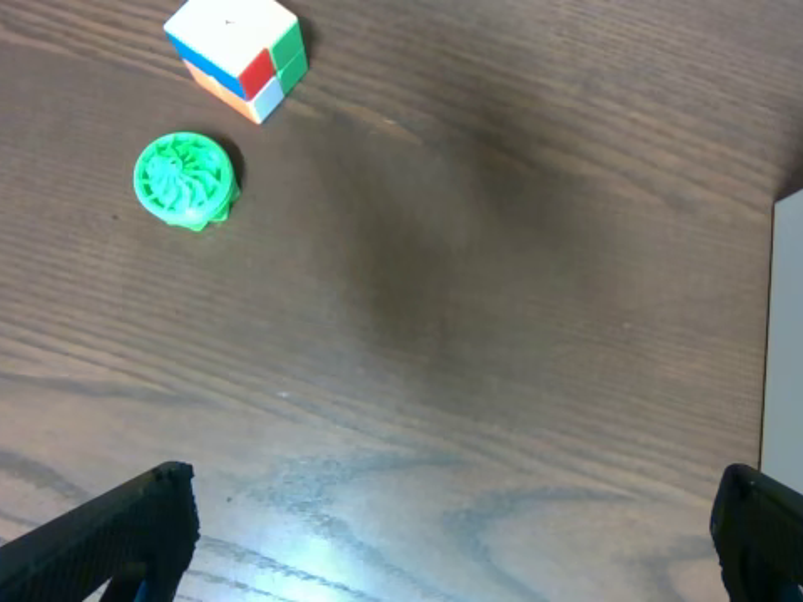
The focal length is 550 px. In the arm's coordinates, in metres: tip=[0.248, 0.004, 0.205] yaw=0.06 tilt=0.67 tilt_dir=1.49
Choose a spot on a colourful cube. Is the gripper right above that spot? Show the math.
Colourful cube: pixel (236, 35)
Where the gripper would land: (400, 439)
Error right in the image ≈ -0.095 m
Error up in the image ≈ 0.208 m
Image right, in the arm's axes = (cos(yaw), sin(yaw)) = (cos(0.06), sin(0.06)) = (0.998, 0.060)
Image up, in the arm's axes = (-sin(yaw), cos(yaw)) = (-0.060, 0.998)
Move = error right * image right + error up * image up = -0.095 * (0.998, 0.060) + 0.208 * (-0.060, 0.998) = (-0.107, 0.202) m
New position = tip + move = (0.248, 0.004) + (-0.107, 0.202) = (0.141, 0.206) m
Length of the move = sqrt((-0.107)^2 + 0.202^2) = 0.229 m
Lined up (within 0.02 m)? 0.229 >= 0.02, so no
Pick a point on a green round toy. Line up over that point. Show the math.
Green round toy: pixel (184, 173)
Where the gripper would land: (400, 439)
Error right in the image ≈ -0.123 m
Error up in the image ≈ 0.142 m
Image right, in the arm's axes = (cos(yaw), sin(yaw)) = (cos(0.06), sin(0.06)) = (0.998, 0.060)
Image up, in the arm's axes = (-sin(yaw), cos(yaw)) = (-0.060, 0.998)
Move = error right * image right + error up * image up = -0.123 * (0.998, 0.060) + 0.142 * (-0.060, 0.998) = (-0.131, 0.134) m
New position = tip + move = (0.248, 0.004) + (-0.131, 0.134) = (0.117, 0.138) m
Length of the move = sqrt((-0.131)^2 + 0.134^2) = 0.187 m
Lined up before moving (within 0.02 m)? 0.187 >= 0.02, so no
